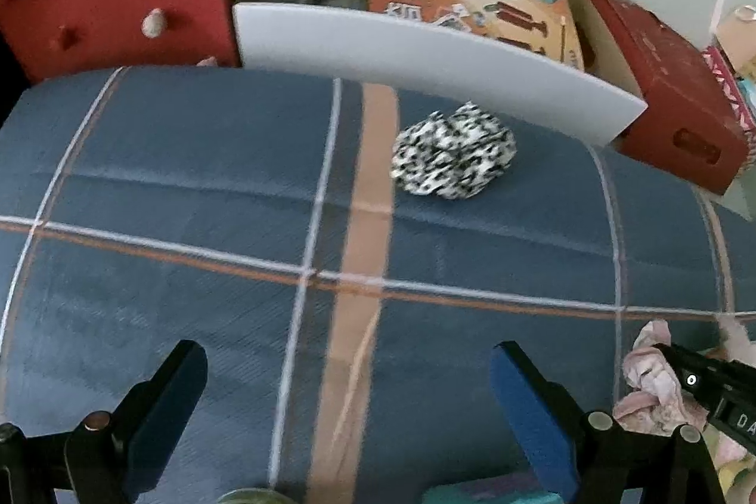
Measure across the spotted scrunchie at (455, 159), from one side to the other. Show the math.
Actual size ≈ 6.1 cm
Edges: (428, 115), (476, 195)
Size in the image = √((476 - 428)² + (195 - 115)²) = 93 px
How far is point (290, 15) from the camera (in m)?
0.250
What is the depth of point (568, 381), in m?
0.202
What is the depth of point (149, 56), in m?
0.290
